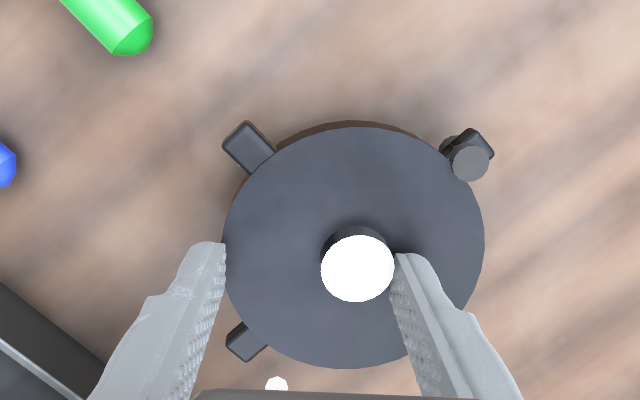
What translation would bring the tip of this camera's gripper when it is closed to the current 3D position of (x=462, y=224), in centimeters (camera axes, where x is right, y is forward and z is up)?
(5.2, 0.0, 1.5)

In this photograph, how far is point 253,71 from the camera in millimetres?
179

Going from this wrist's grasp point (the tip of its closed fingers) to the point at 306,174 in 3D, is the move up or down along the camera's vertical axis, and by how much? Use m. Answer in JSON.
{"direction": "up", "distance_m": 0.032}

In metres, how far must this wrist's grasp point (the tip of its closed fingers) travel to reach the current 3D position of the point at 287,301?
0.015

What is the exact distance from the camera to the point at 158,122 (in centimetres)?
18.3

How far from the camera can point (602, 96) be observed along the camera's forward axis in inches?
7.52

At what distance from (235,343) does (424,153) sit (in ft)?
0.309

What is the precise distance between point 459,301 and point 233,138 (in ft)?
0.318

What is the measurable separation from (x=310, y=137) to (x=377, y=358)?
86 millimetres

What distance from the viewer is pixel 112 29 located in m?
0.155

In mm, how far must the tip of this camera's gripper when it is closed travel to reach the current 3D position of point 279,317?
22

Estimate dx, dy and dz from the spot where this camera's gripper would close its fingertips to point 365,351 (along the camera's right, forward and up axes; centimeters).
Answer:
(2.0, 1.4, -3.2)

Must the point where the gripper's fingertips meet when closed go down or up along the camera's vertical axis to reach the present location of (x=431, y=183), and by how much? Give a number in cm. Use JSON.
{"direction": "up", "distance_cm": 2.9}

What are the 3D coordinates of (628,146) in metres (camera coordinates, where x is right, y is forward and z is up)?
(0.123, 0.198, 0.021)

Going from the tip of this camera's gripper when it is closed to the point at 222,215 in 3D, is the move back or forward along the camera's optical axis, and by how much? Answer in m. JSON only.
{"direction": "forward", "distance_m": 0.029}

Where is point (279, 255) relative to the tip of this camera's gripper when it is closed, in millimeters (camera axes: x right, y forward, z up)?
(-10, -1, 5)

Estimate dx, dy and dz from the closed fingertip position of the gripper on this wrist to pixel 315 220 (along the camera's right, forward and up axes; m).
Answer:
(0.002, -0.004, 0.017)

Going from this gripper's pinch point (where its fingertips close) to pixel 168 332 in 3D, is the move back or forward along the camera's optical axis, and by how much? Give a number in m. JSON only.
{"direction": "back", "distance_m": 0.057}

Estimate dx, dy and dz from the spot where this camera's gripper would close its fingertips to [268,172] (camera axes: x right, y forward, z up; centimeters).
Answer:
(-1.3, -1.0, 3.2)

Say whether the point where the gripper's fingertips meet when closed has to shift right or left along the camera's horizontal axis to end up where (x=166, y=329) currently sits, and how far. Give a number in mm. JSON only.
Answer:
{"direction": "left", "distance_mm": 31}
